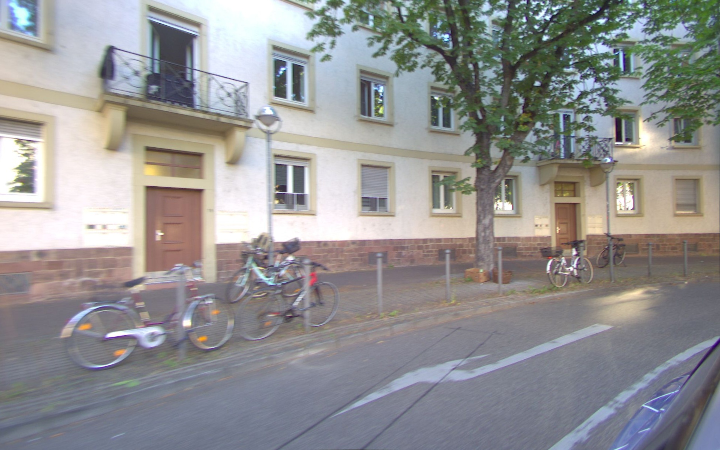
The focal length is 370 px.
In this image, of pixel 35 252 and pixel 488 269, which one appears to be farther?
pixel 488 269

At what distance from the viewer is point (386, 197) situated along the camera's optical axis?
12.8 m

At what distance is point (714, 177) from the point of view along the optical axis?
16.9 metres

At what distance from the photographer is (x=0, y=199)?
7010 mm

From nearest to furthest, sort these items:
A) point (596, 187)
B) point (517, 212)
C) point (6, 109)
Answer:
point (6, 109) < point (517, 212) < point (596, 187)

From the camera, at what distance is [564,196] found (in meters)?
15.8

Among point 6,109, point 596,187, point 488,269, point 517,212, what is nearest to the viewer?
point 6,109

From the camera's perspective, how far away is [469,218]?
14.2 metres

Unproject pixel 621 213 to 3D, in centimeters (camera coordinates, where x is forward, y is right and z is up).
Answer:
(1635, 1169, 29)

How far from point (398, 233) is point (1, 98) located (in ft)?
34.1

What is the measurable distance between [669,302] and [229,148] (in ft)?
33.4

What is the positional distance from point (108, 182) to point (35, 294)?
2.46 m

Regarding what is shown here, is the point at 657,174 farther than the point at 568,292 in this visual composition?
Yes

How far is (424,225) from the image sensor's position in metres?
13.4

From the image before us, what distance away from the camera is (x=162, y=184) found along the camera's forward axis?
28.7 ft

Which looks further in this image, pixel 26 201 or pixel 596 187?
pixel 596 187

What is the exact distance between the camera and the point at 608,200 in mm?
16282

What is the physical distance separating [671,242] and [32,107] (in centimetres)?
2267

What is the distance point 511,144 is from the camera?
9.84m

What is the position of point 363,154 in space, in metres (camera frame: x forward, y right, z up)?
(12.18, 0.29, 2.10)

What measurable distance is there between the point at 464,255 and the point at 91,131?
39.2 ft

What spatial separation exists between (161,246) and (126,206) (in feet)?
3.88

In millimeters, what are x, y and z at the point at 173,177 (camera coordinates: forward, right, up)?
(8931, -4356, 993)
